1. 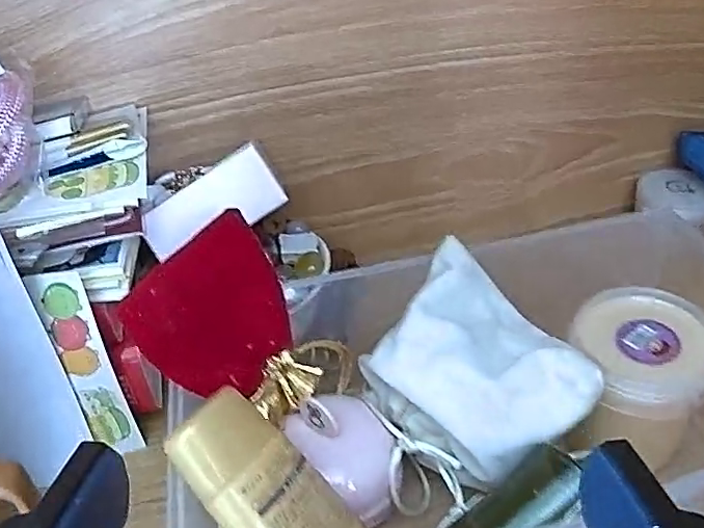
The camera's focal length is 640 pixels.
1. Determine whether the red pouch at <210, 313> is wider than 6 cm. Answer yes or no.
yes
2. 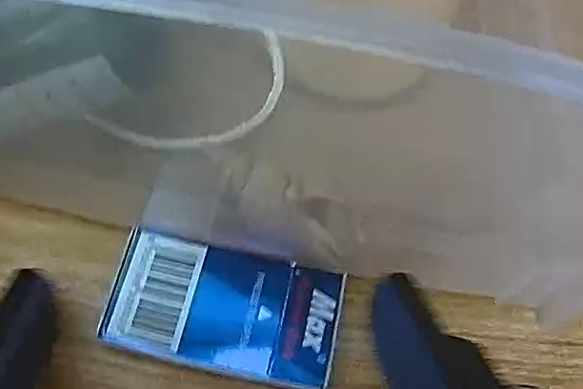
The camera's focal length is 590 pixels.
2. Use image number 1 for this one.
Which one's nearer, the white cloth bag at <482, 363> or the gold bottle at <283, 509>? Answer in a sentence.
Between the white cloth bag at <482, 363> and the gold bottle at <283, 509>, the lens is nearest to the gold bottle.
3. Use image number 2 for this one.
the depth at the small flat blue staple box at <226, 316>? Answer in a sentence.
The small flat blue staple box at <226, 316> appears at a camera distance of 11.5 cm.
